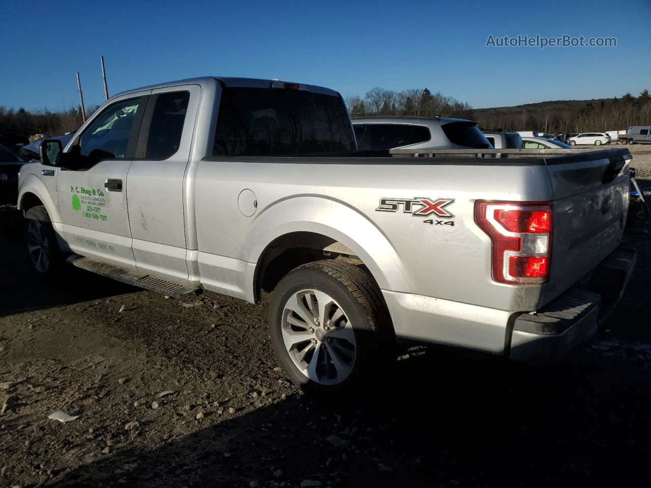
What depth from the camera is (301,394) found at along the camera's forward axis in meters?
3.37

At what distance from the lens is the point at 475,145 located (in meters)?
8.35

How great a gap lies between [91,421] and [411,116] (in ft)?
22.8

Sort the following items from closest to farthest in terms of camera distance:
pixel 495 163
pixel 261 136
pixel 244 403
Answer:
pixel 495 163
pixel 244 403
pixel 261 136

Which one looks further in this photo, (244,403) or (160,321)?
(160,321)

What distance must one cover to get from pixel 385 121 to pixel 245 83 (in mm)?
4499

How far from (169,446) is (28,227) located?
4.21 metres

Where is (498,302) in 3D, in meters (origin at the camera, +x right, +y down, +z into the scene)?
(0.84, 0.28, 2.44)

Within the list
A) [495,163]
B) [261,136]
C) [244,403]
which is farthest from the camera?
[261,136]

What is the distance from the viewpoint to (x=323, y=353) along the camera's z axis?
3217mm

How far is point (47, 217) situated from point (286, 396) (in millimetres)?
3733

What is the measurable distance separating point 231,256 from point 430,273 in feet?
5.20

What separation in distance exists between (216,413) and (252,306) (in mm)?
2065

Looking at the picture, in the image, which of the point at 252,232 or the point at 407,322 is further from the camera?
the point at 252,232

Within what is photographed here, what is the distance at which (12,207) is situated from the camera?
10.2 m

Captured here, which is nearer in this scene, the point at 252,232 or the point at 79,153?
the point at 252,232

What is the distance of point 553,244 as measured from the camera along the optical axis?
7.94 feet

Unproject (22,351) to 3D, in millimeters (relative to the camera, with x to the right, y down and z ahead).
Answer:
(-2463, 873, 4066)

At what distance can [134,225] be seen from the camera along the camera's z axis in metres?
4.30

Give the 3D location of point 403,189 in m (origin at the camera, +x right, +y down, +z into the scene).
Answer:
(0.41, -0.29, 2.66)

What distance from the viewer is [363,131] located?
8508 millimetres

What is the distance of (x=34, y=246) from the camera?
5.87 meters

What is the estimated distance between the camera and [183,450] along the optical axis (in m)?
2.75
